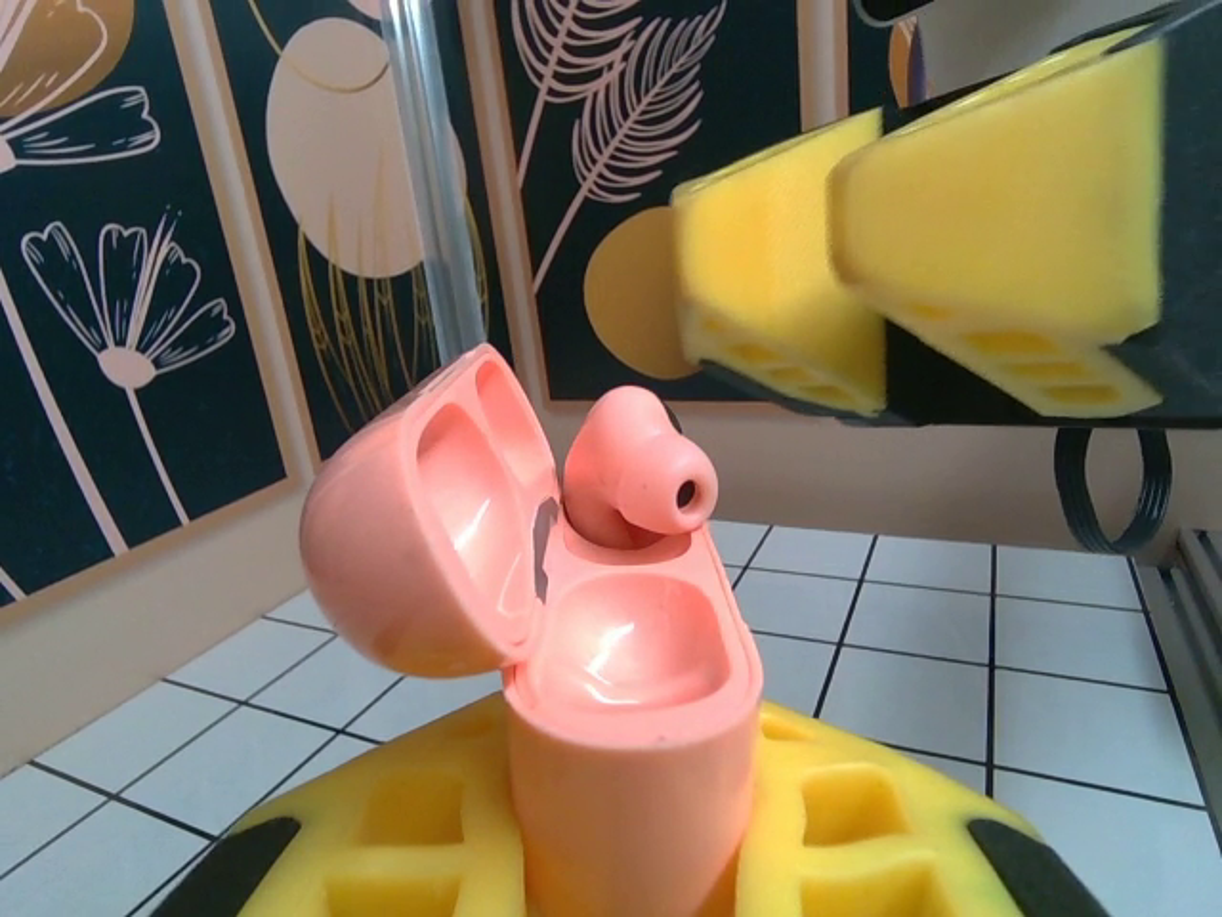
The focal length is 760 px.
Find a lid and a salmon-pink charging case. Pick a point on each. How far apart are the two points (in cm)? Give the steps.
Lid: pixel (430, 516), depth ≈ 5.8 cm
Salmon-pink charging case: pixel (451, 568), depth ≈ 5.8 cm
Gap in the image plane ≈ 0.4 cm
Depth gap = 5.8 - 5.8 = 0.0 cm
Straight-line distance = sqrt(gap in the image plane^2 + depth gap^2) = sqrt(0.4^2 + 0.0^2) = 0.4 cm
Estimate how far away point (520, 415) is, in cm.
10.0
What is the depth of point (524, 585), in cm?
7.1
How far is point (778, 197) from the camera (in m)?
0.13
